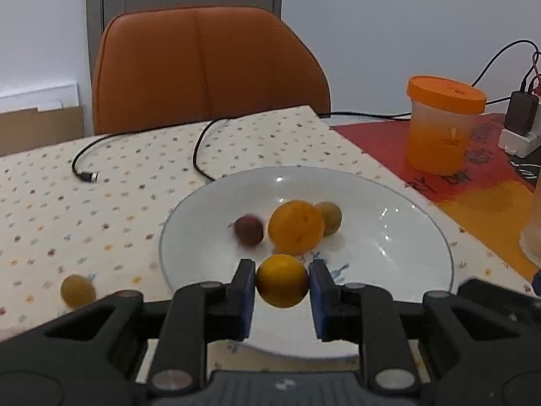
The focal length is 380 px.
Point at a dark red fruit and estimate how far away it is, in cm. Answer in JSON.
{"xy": [249, 229], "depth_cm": 28.9}
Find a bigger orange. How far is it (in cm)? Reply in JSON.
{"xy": [296, 226], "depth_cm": 28.6}
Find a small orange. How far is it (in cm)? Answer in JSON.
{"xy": [282, 280], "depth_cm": 13.2}
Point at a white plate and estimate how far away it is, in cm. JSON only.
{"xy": [396, 246], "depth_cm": 29.5}
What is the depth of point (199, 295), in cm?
9.6
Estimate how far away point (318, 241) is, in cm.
29.2
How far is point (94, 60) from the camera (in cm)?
141.3
